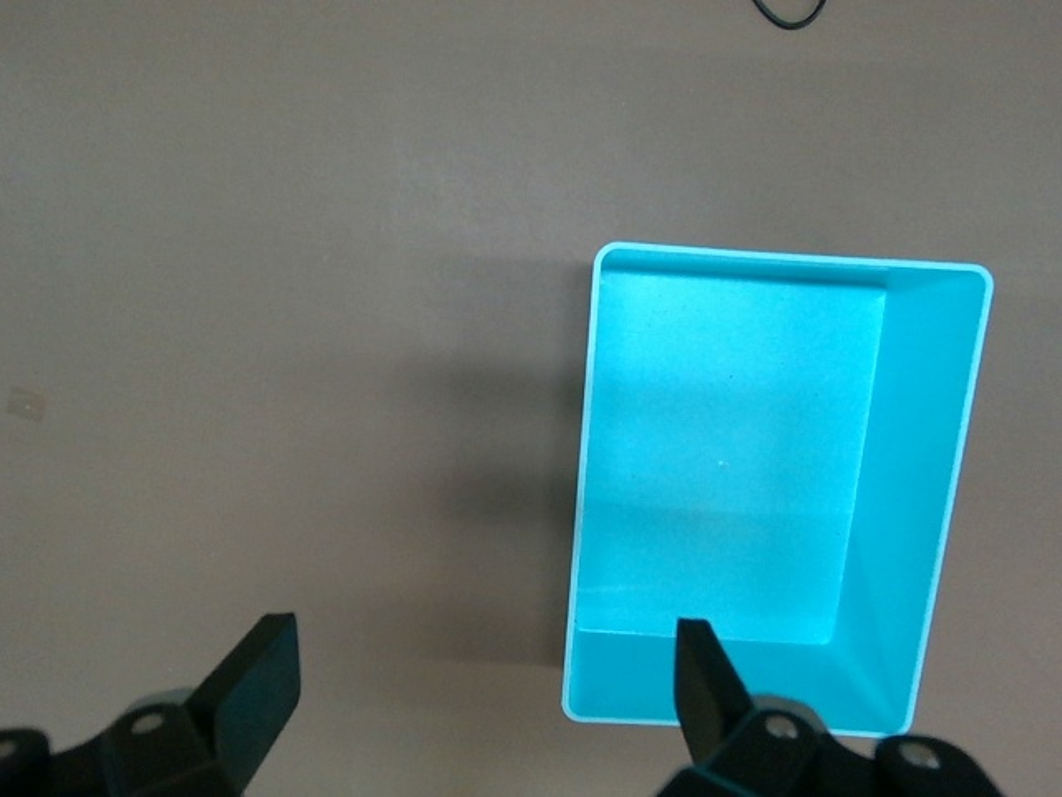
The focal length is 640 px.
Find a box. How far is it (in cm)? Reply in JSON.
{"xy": [730, 482], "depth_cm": 51.0}
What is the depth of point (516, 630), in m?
0.535
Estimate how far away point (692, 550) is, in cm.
52.1
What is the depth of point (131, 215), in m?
0.475
